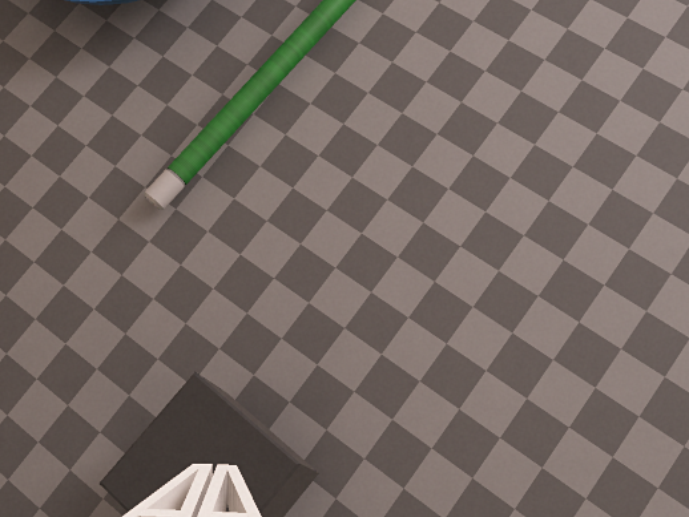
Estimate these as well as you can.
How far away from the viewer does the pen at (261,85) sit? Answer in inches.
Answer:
11.1
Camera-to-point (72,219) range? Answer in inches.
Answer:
11.1
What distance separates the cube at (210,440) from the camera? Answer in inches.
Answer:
8.4
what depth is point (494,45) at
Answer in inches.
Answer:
11.3
